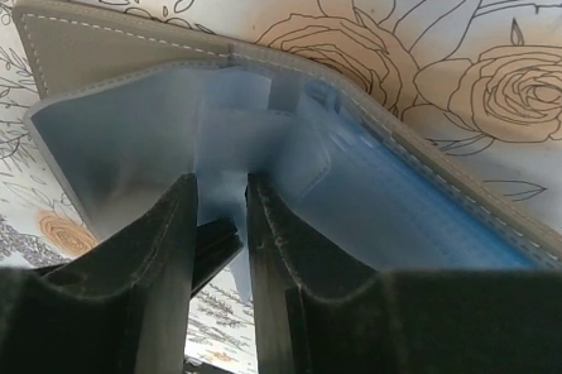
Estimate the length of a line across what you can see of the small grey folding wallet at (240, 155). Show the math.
Real size ≈ 15.0 cm
Edges: (32, 106), (547, 227)
Apparent size = √((547 - 32)² + (227 - 106)²) = 529 px
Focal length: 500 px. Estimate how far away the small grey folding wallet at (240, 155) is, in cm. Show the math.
Distance = focal length × real size / apparent size = 500 × 15.0 / 529 = 14.2 cm
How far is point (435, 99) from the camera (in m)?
0.108
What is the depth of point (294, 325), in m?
0.063
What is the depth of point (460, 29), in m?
0.095
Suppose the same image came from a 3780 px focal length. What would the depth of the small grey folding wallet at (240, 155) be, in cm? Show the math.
Distance = focal length × real size / apparent size = 3780 × 15.0 / 529 = 107.2 cm
